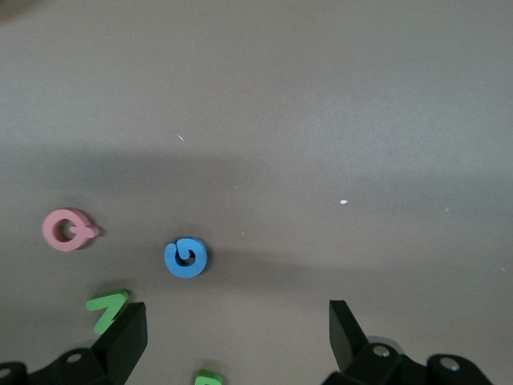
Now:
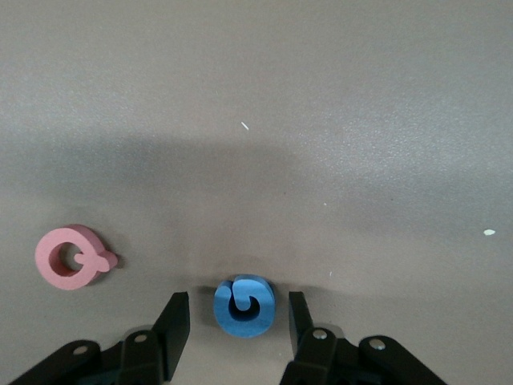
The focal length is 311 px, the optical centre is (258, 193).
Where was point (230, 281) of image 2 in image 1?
[175, 240]
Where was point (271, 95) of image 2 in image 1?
[197, 117]
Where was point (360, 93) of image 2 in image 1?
[255, 115]
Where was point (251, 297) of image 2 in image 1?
[189, 250]
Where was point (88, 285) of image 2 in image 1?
[79, 248]
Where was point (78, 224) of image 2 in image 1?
[71, 207]
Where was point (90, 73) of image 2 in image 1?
[75, 105]
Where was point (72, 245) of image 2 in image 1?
[68, 220]
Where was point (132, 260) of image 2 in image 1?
[110, 230]
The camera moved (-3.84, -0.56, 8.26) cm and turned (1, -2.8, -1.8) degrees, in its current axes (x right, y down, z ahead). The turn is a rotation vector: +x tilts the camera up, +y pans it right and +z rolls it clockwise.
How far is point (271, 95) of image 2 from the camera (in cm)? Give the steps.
Match in image 1: (197, 117)
Lens distortion: small
With the camera's turn undone = (197, 117) rotated by (-1, 2.8, 1.8) degrees = (215, 122)
Disparity in x = 215 - 271 = -56 px
Pixels from centre = 215 - 258 = -43 px
Depth = (focal length * move right - pixels from centre * move ahead) / disparity = (311 * (-3.84) - (-43) * 8.26) / (-56) = (-1194.24 - (-355.18)) / (-56) = -839.06 / (-56) = 15.0 cm
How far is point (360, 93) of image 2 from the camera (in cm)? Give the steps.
Match in image 1: (255, 115)
Lens distortion: small
With the camera's turn undone = (255, 115) rotated by (-1, 2.8, 1.8) degrees = (273, 121)
Disparity in x = 273 - 360 = -87 px
Pixels from centre = 273 - 258 = 15 px
Depth = (focal length * move right - pixels from centre * move ahead) / disparity = (311 * (-3.84) - 15 * 8.26) / (-87) = (-1194.24 - 123.9) / (-87) = -1318.14 / (-87) = 15.2 cm
